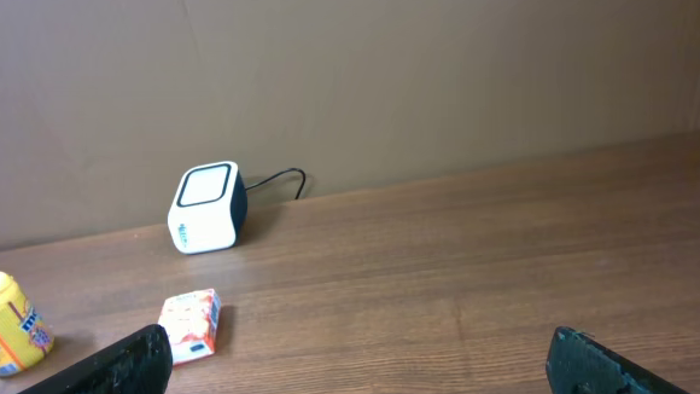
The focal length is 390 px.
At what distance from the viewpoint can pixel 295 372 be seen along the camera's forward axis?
1.069 ft

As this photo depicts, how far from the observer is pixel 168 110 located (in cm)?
60.8

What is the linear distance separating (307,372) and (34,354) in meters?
0.29

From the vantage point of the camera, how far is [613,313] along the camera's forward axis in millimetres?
313

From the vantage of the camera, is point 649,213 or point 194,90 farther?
point 194,90

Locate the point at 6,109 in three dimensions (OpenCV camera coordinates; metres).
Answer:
(-0.531, -0.135, 0.615)

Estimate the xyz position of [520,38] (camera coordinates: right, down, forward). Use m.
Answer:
(0.240, -0.223, 0.543)

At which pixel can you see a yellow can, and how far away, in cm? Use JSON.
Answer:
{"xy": [4, 323], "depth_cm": 37.7}

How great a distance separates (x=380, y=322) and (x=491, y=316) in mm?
99

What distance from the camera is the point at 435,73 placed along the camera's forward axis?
1.867 ft

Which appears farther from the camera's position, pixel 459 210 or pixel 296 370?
pixel 459 210

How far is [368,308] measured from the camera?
378 mm

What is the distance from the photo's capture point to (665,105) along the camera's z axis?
22.61 inches

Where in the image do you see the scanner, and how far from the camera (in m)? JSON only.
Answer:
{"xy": [208, 208], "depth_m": 0.529}

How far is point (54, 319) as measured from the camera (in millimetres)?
473

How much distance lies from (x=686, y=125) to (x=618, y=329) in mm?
472

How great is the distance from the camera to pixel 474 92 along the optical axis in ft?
1.90

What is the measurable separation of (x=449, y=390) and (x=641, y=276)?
212 millimetres

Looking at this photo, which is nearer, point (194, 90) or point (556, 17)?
point (556, 17)

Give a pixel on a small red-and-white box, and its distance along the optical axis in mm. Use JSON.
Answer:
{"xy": [192, 323], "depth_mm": 363}
